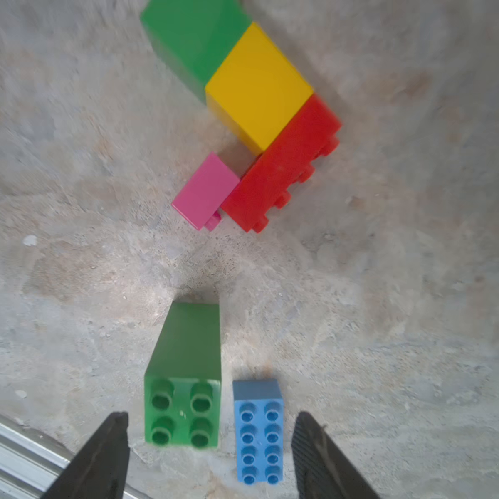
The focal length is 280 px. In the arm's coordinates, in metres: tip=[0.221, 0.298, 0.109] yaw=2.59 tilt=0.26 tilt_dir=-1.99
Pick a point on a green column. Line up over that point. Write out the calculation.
Green column: pixel (186, 346)
Where the gripper would land: (212, 385)
Error right in the image ≈ -0.014 m
Error up in the image ≈ 0.004 m
Image right, in the arm's axes = (cos(yaw), sin(yaw)) = (cos(2.59), sin(2.59)) = (-0.852, 0.524)
Image up, in the arm's axes = (-sin(yaw), cos(yaw)) = (-0.524, -0.852)
Move = error right × image right + error up × image up = -0.014 × (-0.852, 0.524) + 0.004 × (-0.524, -0.852) = (0.010, -0.011) m
New position = tip + move = (0.221, 0.298) + (0.010, -0.011) = (0.231, 0.287) m
Length of the move = √(0.010² + (-0.011)²) = 0.015 m
Lined up already (within 0.02 m)? 0.015 < 0.02, so yes
